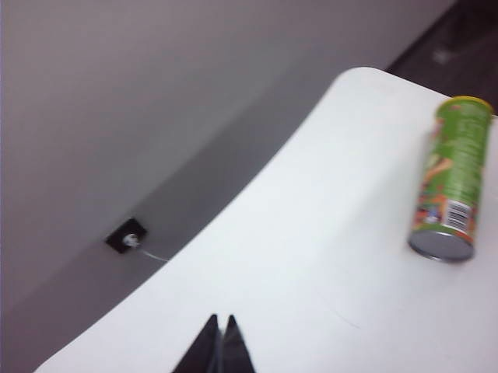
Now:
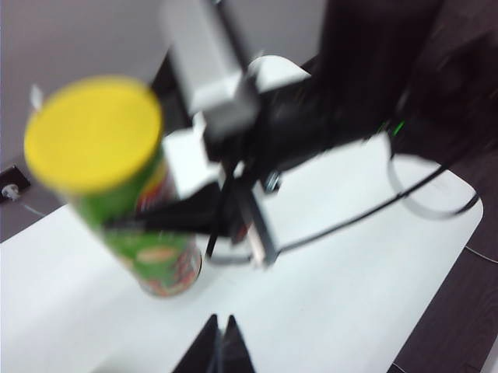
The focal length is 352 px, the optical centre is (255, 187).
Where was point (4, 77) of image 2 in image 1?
[114, 141]
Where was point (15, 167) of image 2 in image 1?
[133, 218]
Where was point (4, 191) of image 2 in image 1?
[125, 241]
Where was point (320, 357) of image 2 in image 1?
out of view
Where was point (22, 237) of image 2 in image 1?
[144, 289]
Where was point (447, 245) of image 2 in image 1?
out of view
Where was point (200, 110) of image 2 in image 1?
moved
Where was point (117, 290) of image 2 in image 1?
hidden
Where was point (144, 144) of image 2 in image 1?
moved
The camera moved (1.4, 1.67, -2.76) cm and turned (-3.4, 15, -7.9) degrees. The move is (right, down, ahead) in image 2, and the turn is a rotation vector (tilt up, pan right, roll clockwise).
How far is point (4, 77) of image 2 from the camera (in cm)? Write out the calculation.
In image 1: (114, 141)
Lens distortion: small
With the camera's turn undone = (114, 141) rotated by (3.4, -15, 7.9) degrees = (0, 81)
Disparity in x = 0 − 4 = -4 px, too small to triangulate
Estimated depth ≈ 64.9 cm
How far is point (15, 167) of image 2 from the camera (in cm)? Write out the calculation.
In image 1: (133, 218)
Lens distortion: small
With the camera's turn undone = (133, 218) rotated by (3.4, -15, 7.9) degrees = (15, 173)
Disparity in y = 173 − 167 = 6 px, too small to triangulate
Estimated depth ≈ 80.3 cm
